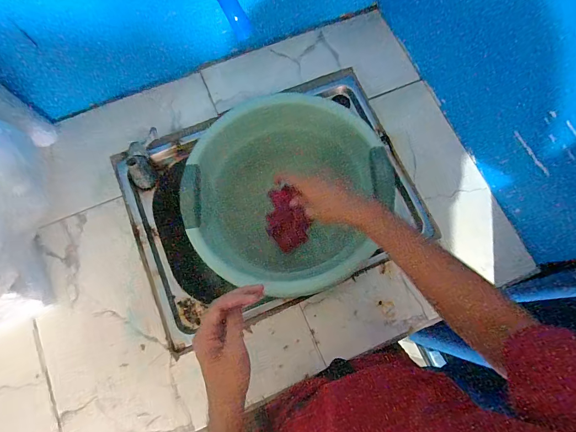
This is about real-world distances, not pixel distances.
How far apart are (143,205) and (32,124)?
9.11 inches

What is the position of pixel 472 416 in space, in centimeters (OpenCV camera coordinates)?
(30.4, 33.3, 53.9)

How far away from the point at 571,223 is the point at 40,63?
35.00 inches

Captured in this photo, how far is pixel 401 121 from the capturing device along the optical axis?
64.6 cm

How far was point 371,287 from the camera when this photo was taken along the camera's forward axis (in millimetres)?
553

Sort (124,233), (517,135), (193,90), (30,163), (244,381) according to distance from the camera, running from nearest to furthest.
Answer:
(244,381) < (30,163) < (517,135) < (124,233) < (193,90)

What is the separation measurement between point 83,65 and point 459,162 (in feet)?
2.392

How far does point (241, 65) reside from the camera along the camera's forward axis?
2.191 feet

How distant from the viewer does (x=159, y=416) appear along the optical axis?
51.3 centimetres

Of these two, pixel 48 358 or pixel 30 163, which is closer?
pixel 30 163

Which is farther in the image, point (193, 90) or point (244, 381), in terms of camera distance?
point (193, 90)

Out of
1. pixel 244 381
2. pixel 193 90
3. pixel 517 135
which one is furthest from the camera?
pixel 193 90

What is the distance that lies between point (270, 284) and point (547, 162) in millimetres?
459

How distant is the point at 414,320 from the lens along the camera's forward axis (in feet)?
1.797

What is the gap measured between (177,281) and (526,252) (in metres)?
0.620

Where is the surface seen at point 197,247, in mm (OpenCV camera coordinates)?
(-156, 54, 561)

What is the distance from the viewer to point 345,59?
0.668 m

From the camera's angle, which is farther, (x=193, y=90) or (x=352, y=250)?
(x=193, y=90)

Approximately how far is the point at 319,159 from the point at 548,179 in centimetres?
35.0

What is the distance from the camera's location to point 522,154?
0.513m

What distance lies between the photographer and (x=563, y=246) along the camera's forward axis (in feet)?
1.670

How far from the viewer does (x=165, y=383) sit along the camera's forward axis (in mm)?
522

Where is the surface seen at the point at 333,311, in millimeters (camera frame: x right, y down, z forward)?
(76, 161, 548)
